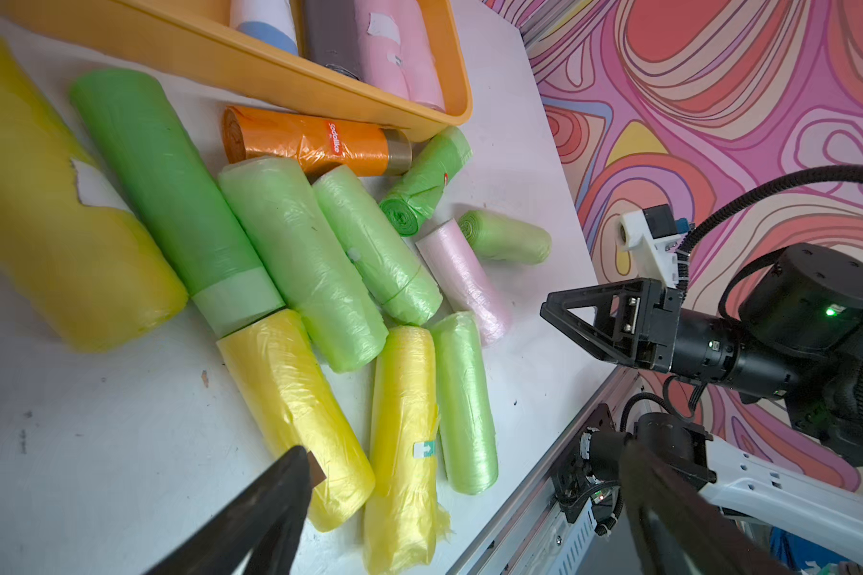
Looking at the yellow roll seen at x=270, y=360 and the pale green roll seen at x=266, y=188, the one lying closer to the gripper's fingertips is the yellow roll.
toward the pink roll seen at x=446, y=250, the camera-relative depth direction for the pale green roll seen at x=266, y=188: farther
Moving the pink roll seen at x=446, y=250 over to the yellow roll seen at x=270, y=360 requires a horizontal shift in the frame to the left.
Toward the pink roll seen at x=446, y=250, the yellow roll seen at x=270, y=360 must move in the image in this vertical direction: up.
